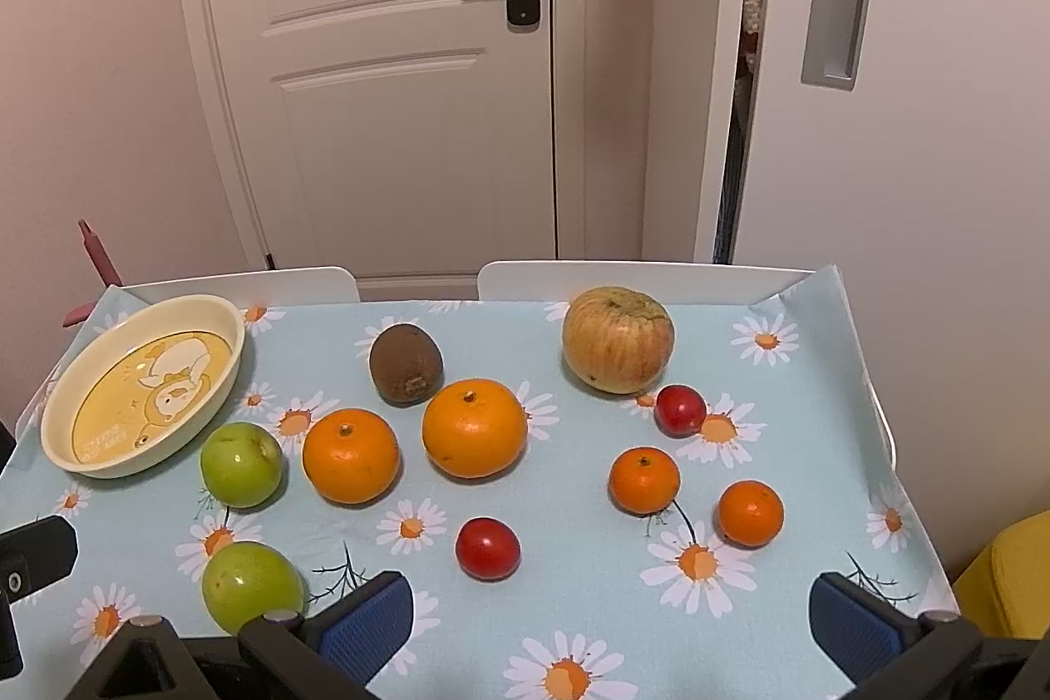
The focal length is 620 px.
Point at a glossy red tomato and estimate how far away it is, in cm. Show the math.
Pixel: (485, 544)
Edge pixels: (455, 548), (520, 548)
Span in pixels = 520 - 455 = 65 px
Physical span ≈ 3.3 cm
Distance from the camera = focal length * physical span / span in pixels = 620 * 3.3 / 65 = 31.5 cm
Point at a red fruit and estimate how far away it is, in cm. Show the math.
Pixel: (679, 410)
Edge pixels: (654, 411), (706, 411)
Span in pixels = 706 - 654 = 52 px
Physical span ≈ 3.2 cm
Distance from the camera = focal length * physical span / span in pixels = 620 * 3.2 / 52 = 38.2 cm
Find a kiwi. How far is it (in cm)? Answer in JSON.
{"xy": [401, 361], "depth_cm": 38.9}
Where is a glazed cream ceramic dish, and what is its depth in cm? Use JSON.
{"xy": [152, 379], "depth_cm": 41.2}
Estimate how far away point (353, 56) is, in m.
1.041
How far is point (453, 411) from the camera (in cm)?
33.7
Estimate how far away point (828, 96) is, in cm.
41.8
